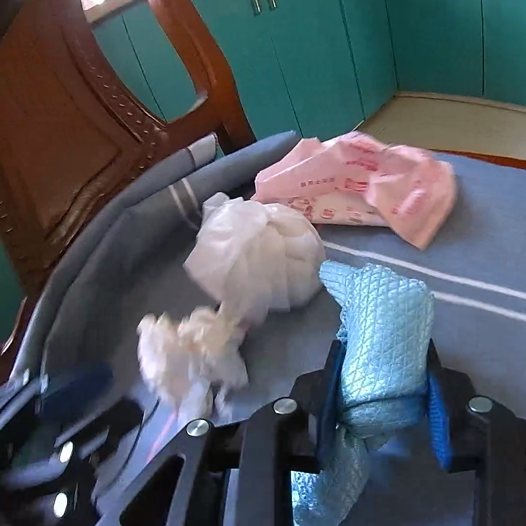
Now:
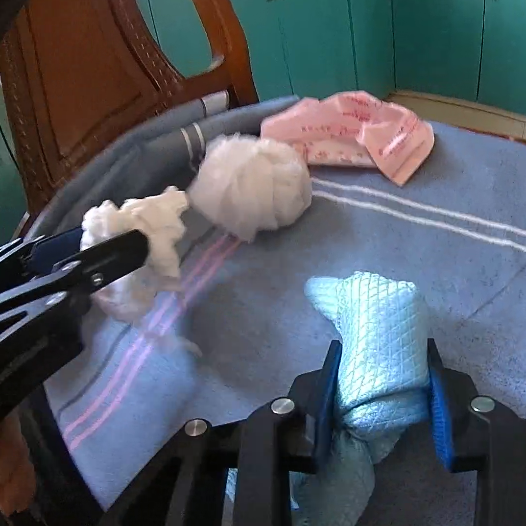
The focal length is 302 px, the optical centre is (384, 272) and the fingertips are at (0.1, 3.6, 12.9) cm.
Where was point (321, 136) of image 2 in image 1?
[324, 190]
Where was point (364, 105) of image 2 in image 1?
[370, 153]
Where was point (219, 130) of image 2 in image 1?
[211, 184]
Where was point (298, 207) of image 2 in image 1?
[314, 286]
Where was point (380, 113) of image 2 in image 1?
[390, 163]
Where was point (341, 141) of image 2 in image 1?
[348, 195]
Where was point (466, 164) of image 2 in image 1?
[493, 217]
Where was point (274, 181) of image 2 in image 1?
[286, 257]
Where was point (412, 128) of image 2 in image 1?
[430, 182]
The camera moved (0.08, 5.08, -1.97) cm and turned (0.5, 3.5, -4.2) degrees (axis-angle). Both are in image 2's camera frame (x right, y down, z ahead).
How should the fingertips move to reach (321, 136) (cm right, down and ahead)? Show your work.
Match in image 1: (324, 190)
Lens distortion: too large to triangulate
Depth ≈ 22.2 cm
Right of the camera ≈ -5.1 cm
Down from the camera ≈ -11.0 cm
Offset = (right, down, depth) - fingertips = (-5.1, -11.0, 22.2) - (0.1, 3.6, 12.9) = (-5.2, -14.6, 9.3) cm
Between the fingers? no
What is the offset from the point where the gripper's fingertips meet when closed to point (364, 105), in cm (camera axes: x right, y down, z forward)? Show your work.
Match in image 1: (370, 153)
Lens distortion: too large to triangulate
Depth ≈ 20.1 cm
Right of the camera ≈ -1.6 cm
Down from the camera ≈ -12.6 cm
Offset = (right, down, depth) - fingertips = (-1.6, -12.6, 20.1) - (0.1, 3.6, 12.9) = (-1.7, -16.2, 7.2) cm
Between the fingers? no
